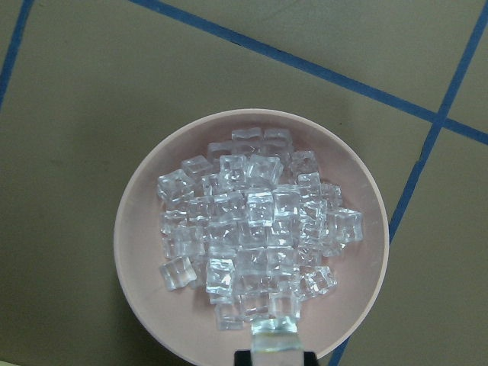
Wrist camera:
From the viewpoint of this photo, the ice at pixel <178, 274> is 31.1 centimetres away.
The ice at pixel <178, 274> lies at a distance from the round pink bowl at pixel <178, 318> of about 3.7 centimetres.
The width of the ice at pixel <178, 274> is 2.5 centimetres.
